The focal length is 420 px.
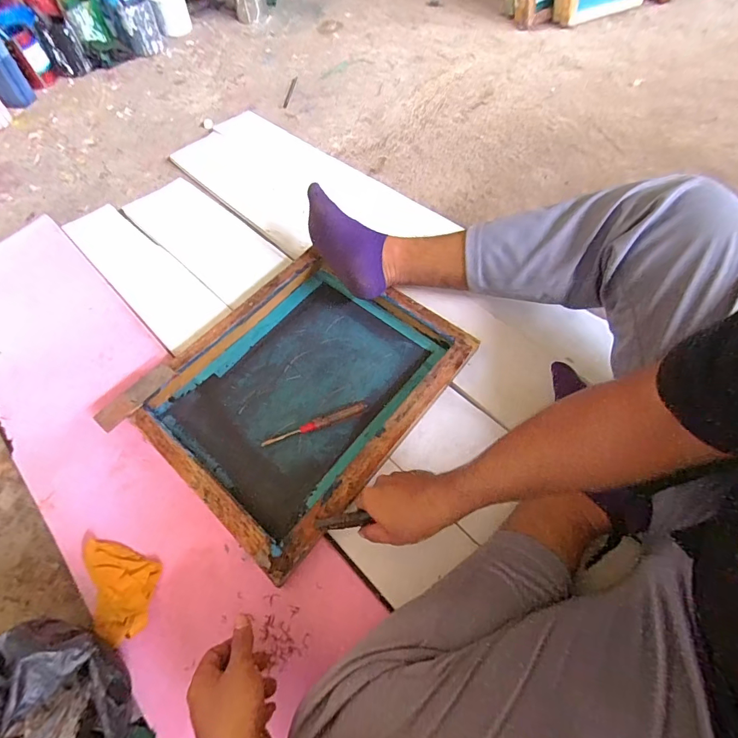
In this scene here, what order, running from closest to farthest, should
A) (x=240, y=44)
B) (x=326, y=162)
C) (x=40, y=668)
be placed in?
(x=40, y=668) < (x=326, y=162) < (x=240, y=44)

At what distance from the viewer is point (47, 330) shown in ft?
2.298

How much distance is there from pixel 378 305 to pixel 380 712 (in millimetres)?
533

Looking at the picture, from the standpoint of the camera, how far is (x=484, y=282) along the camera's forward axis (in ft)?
2.138

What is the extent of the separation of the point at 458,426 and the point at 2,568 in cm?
66.5

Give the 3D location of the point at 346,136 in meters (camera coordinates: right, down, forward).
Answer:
(-0.057, -0.577, 0.983)

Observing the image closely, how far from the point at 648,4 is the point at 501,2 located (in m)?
0.406

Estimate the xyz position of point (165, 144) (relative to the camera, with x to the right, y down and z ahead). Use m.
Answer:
(-0.510, -0.563, 0.957)

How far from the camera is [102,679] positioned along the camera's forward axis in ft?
1.350

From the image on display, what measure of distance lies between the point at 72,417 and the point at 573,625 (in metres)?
0.712

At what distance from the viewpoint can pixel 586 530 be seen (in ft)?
1.762

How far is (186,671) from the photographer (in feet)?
1.639

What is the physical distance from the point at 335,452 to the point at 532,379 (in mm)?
330

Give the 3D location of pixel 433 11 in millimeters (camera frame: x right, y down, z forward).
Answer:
(193, -1095, 1206)

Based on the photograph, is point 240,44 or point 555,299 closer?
point 555,299

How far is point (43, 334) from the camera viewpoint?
2.287ft

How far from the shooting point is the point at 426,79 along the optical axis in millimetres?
1075

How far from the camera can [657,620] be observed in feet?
1.438

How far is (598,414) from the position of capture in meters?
0.403

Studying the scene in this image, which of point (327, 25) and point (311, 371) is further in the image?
point (327, 25)

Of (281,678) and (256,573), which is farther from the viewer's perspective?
(256,573)

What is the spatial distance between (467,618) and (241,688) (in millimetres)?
225

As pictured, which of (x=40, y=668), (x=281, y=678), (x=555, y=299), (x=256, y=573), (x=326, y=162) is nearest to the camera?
(x=40, y=668)
